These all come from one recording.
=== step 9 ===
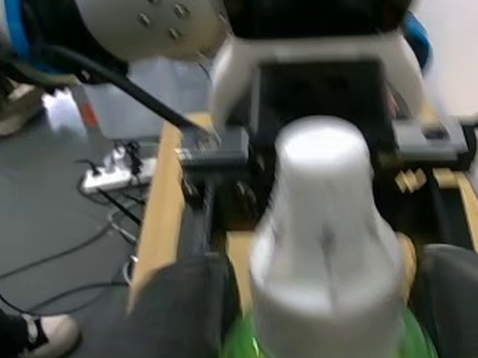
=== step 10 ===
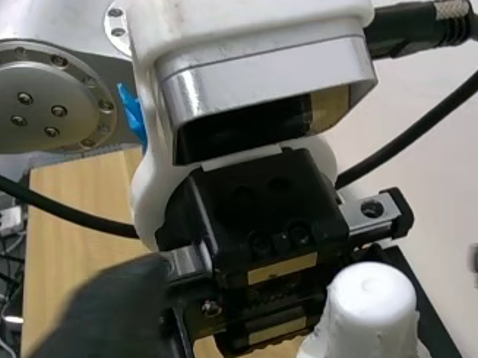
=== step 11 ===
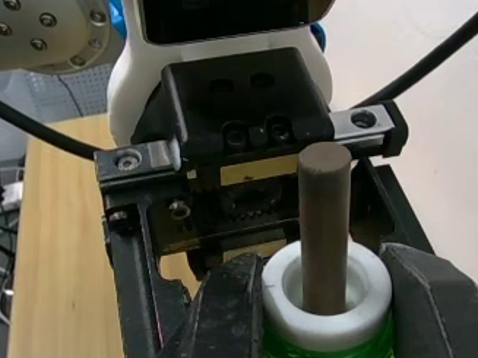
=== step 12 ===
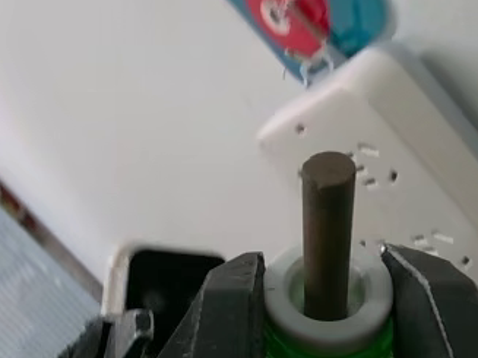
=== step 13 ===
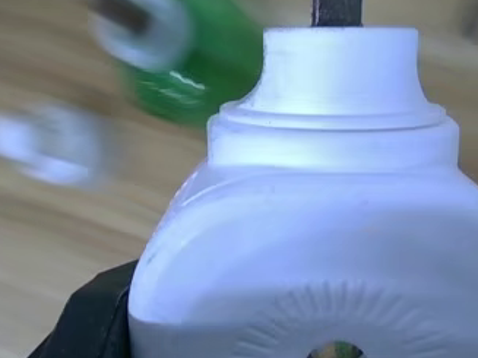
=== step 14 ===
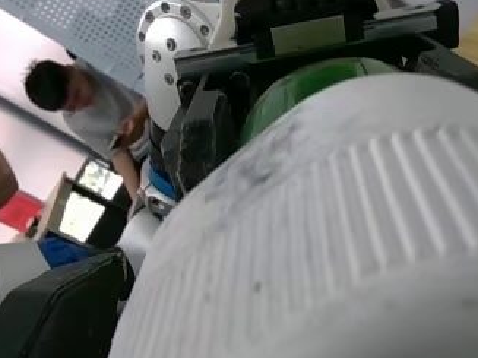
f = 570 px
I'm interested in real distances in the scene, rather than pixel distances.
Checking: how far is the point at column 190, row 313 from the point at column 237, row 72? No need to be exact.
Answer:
105mm
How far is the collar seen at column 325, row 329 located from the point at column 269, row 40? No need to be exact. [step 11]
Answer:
88mm
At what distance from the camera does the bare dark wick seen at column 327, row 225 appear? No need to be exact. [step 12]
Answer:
79mm
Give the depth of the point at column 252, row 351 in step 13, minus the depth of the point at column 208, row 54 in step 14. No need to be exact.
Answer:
-87mm
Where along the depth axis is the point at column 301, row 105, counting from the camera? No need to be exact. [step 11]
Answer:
140mm
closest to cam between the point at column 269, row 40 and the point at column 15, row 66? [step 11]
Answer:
The point at column 269, row 40
